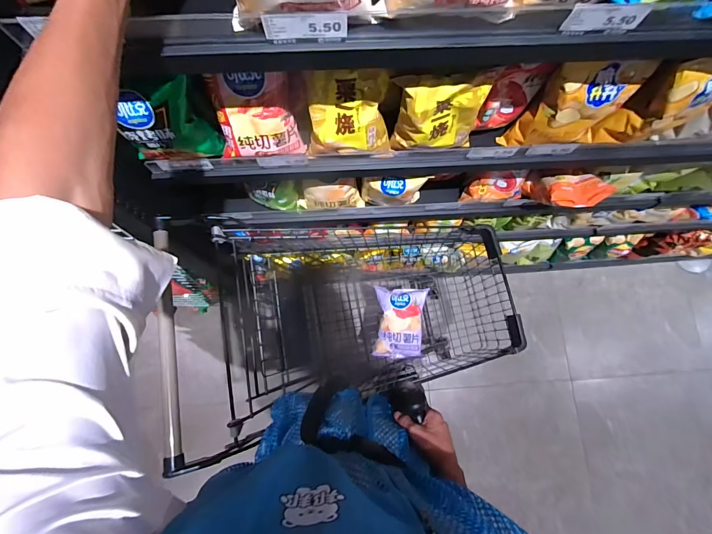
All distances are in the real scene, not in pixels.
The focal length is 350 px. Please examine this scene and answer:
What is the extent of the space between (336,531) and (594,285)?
175.7 centimetres

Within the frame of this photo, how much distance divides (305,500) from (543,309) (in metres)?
1.539

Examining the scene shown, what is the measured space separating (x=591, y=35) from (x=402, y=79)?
22.9 cm

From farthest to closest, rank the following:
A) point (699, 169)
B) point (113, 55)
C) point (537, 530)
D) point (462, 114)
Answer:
point (537, 530)
point (699, 169)
point (462, 114)
point (113, 55)

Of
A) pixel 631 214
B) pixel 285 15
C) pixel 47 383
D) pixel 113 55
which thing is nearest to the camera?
pixel 47 383

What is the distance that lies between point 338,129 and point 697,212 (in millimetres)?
1251

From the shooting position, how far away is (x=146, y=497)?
20.8 centimetres

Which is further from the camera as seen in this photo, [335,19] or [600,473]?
[600,473]

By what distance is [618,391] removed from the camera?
143.9cm

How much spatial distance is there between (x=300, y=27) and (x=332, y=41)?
0.041 metres

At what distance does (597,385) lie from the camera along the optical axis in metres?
1.450

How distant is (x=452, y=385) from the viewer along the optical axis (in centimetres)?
150.1

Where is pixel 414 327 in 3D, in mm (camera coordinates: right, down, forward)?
(169, 174, 1015)

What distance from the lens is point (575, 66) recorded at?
1.649 ft

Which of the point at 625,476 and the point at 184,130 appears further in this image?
the point at 625,476

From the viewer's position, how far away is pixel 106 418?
198 mm

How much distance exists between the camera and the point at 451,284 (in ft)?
3.721

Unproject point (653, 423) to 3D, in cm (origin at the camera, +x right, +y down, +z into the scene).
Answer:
(118.8, 62.7, 141.3)

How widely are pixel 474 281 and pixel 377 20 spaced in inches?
29.45

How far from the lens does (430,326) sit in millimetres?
1327

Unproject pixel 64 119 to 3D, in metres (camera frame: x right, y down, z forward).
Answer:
(-0.200, -0.101, 0.243)

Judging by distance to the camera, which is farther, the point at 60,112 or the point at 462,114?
the point at 462,114

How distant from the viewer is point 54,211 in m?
0.212
